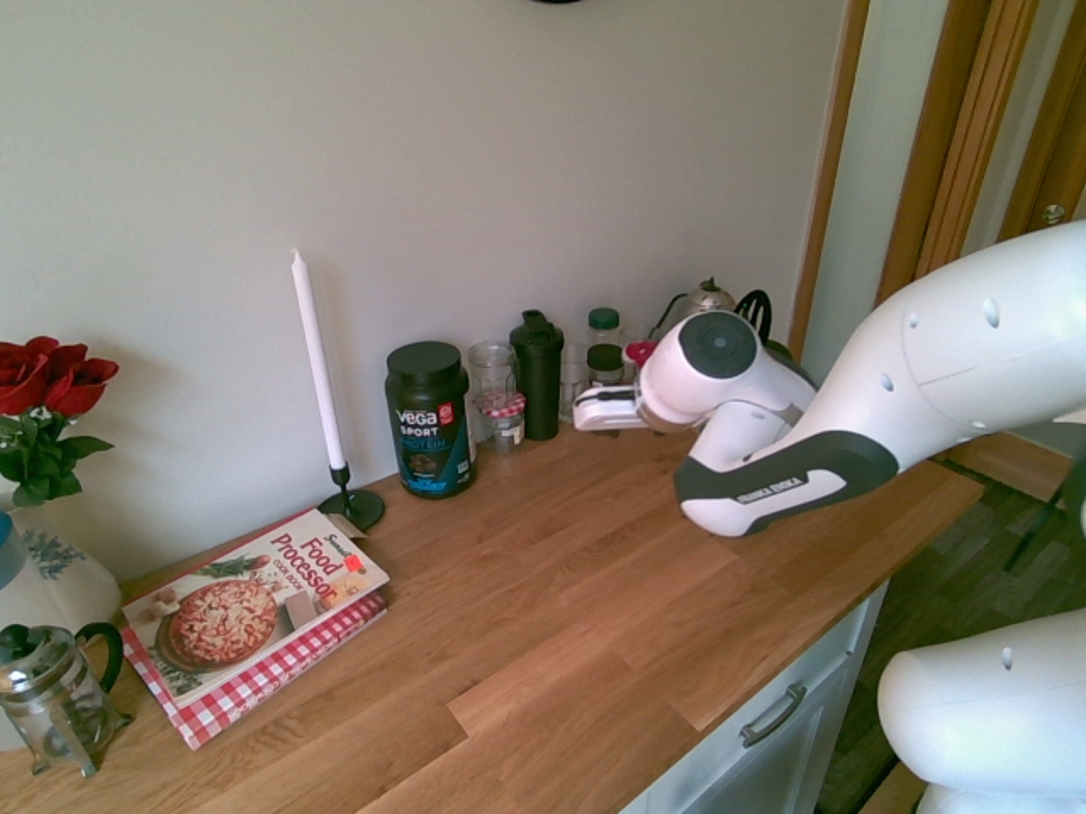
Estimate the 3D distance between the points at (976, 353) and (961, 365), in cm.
1.3
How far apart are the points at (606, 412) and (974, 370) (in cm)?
38.0
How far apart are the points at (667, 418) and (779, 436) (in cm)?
12.5
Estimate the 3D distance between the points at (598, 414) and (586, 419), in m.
0.021
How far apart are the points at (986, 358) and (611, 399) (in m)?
0.377
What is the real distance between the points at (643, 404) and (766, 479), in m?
0.165
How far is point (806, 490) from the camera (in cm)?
59.9
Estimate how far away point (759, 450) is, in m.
0.622
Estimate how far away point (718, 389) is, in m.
0.615
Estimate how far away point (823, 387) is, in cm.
64.8
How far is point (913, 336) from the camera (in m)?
0.480
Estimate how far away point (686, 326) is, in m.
0.621
